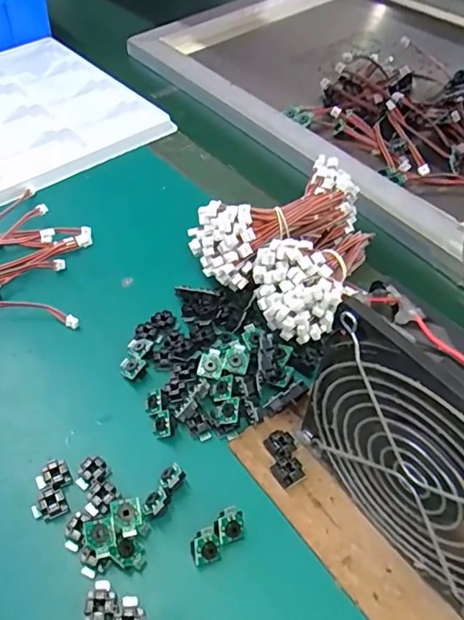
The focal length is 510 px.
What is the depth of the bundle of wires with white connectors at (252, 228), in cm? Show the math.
Edge pixels: (195, 256), (358, 189)
True size ≈ 13.2 cm
Size in pixels = √((358 - 195)² + (256 - 189)²) = 176 px
Depth = focal length · true size / size in pixels = 510 · 13.2 / 176 = 38.2 cm
